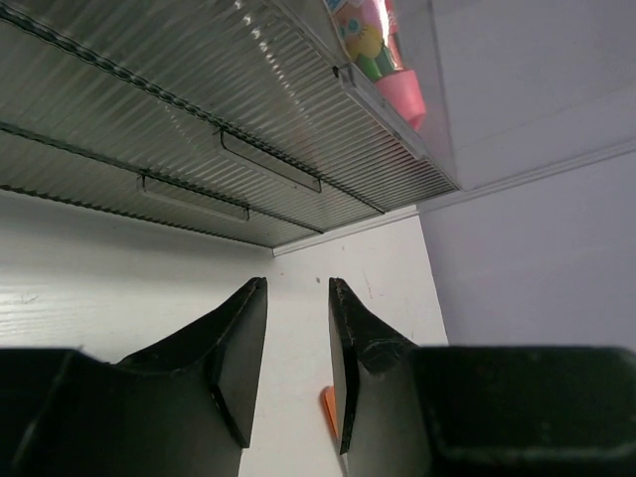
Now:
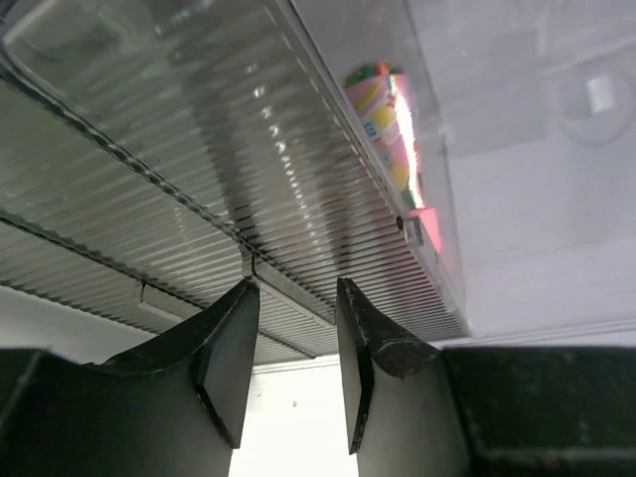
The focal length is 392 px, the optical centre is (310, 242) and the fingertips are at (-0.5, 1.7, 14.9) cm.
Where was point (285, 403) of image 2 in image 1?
[307, 280]
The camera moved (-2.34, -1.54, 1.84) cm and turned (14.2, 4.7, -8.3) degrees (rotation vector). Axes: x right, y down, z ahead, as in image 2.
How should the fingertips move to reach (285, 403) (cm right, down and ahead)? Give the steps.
Same point in image 1: (307, 280)
Lens distortion: small
Corrected for the turn = (307, 280) rotated by (-14.2, -4.7, 8.3) degrees = (260, 379)
Shift in x = 260 - 285 = -25 px
Pixels from centre = 260 - 310 = -50 px
Depth = (focal length * move right - pixels from centre * move ahead) / shift = (392 * (-2.34) - (-50) * 1.84) / (-25) = (-917.28 - (-92)) / (-25) = -825.28 / (-25) = 33.0 cm
Right of the camera = (x - centre x) * depth / focal length = (285 - 310) * 33.0 / 392 = -2.1 cm
Down from the camera = (y - centre y) * depth / focal length = (403 - 242) * 33.0 / 392 = 13.6 cm
From the fingertips = (right, down, depth) - fingertips = (-2.1, 13.6, 33.0) - (-0.5, 1.7, 14.9) = (-1.6, 11.9, 18.1) cm
Between the fingers? no
